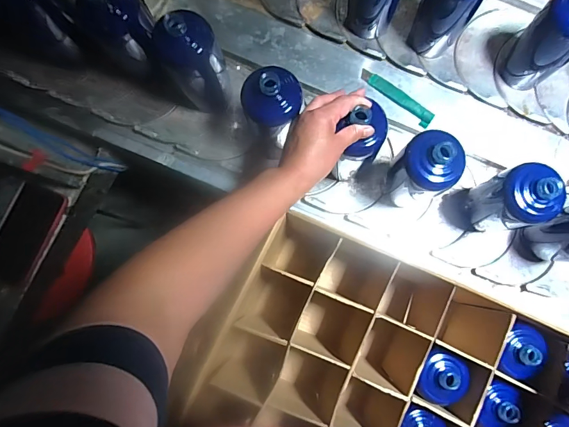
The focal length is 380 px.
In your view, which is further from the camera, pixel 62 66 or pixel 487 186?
pixel 62 66

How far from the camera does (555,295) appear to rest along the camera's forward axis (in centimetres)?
58.3

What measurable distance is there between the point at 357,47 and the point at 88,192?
0.54 m

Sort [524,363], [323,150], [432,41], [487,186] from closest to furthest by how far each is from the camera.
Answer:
1. [323,150]
2. [524,363]
3. [487,186]
4. [432,41]

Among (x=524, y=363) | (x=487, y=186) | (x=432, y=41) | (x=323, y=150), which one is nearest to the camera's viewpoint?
(x=323, y=150)

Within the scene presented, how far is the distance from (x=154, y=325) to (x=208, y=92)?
0.41m

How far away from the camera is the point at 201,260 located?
363 millimetres

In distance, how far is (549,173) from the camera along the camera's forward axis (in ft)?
1.51

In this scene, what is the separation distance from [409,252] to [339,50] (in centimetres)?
36.8

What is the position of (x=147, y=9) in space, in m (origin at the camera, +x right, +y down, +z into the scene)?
(-0.215, -0.322, 0.645)

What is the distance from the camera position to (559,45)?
553 millimetres

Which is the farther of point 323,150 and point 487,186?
point 487,186

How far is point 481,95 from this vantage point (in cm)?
65.5

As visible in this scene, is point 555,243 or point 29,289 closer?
point 555,243

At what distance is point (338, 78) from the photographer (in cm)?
65.5

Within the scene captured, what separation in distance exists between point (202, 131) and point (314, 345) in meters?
0.42

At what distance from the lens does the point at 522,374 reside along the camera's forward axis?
48.9 centimetres

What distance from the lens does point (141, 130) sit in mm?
665

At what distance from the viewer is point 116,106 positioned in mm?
680

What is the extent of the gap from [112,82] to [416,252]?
0.60 m

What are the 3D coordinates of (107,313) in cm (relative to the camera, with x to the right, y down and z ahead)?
(-13.7, 7.8, 30.6)

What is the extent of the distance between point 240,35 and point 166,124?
0.19 m

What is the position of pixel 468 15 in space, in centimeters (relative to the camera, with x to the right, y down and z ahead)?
(27.8, -29.7, 57.2)
